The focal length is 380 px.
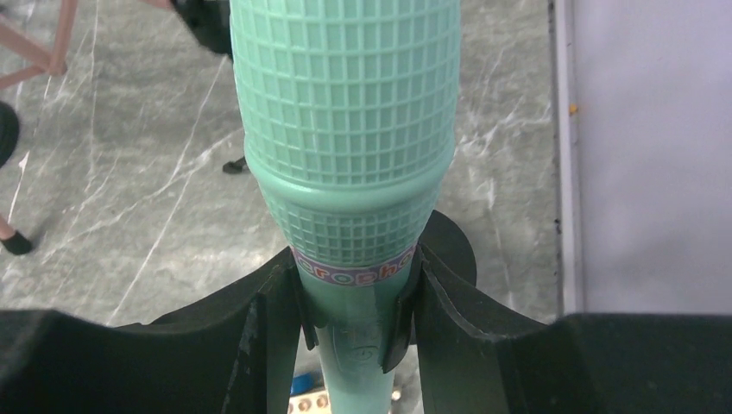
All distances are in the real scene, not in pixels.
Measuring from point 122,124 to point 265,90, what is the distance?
0.473 meters

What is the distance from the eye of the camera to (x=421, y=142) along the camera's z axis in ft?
0.236

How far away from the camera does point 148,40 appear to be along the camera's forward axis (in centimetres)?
46.2

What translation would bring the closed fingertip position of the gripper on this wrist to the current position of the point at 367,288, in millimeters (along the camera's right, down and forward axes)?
(4, 4, -48)

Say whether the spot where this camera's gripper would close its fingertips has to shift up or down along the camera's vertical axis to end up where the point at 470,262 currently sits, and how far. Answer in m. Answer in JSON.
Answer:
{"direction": "down", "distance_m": 0.033}

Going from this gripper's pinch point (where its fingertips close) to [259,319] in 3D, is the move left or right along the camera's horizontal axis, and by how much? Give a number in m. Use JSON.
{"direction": "left", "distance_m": 0.021}

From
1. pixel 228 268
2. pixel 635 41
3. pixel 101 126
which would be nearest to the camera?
pixel 635 41

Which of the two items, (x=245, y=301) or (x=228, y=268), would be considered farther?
(x=228, y=268)

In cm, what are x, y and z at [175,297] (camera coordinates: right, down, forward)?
(-20.3, 9.6, 38.3)

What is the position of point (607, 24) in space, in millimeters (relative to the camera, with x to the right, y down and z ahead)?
(226, -174, 356)

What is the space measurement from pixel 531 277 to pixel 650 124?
157mm

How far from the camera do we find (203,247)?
39.2cm

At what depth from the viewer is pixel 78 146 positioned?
44.0 cm

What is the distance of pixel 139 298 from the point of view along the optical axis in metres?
0.388

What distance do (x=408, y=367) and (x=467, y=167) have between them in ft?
0.653

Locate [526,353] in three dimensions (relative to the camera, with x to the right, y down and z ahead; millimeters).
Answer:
(17, 17, 42)

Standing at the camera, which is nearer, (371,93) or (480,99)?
(371,93)

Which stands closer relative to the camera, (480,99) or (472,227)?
(472,227)

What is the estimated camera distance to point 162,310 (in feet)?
1.255

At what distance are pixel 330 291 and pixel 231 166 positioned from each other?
335 millimetres

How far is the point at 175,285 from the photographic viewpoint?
1.268 feet

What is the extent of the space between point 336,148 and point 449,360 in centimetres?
4.5

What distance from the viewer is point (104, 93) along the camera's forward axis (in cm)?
45.3

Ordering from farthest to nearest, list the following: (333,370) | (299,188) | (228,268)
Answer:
(228,268), (333,370), (299,188)

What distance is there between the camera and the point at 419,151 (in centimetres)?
7.3

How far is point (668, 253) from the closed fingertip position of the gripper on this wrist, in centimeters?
22.7

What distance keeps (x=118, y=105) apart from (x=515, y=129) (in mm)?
458
